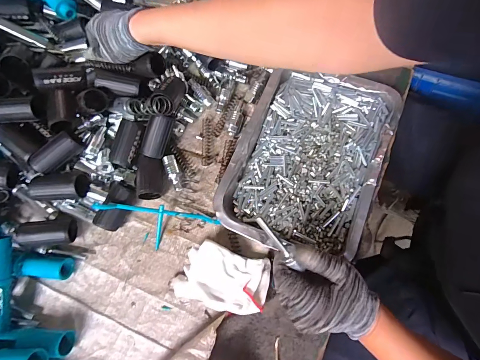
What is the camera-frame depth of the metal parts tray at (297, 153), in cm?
40.8
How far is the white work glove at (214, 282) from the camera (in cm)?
37.8
